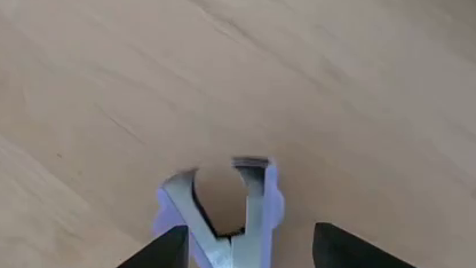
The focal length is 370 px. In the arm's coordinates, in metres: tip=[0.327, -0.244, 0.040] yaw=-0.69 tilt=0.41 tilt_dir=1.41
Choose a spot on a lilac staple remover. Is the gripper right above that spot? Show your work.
Lilac staple remover: pixel (231, 257)
Spot straight below the gripper: (256, 230)
Offset right in the image ≈ -0.010 m
Offset up in the image ≈ -0.010 m
Image right, in the arm's axes = (cos(yaw), sin(yaw)) = (cos(-0.69), sin(-0.69)) = (0.771, -0.637)
Image up, in the arm's axes = (-sin(yaw), cos(yaw)) = (0.637, 0.771)
Move = offset right × image right + offset up × image up = -0.010 × (0.771, -0.637) + (-0.010) × (0.637, 0.771) = (-0.014, -0.001) m
New position = tip + move = (0.327, -0.244) + (-0.014, -0.001) = (0.313, -0.245) m
Length of the move = √((-0.014)² + (-0.001)²) = 0.014 m
Lined up (within 0.02 m)? 0.014 < 0.02, so yes
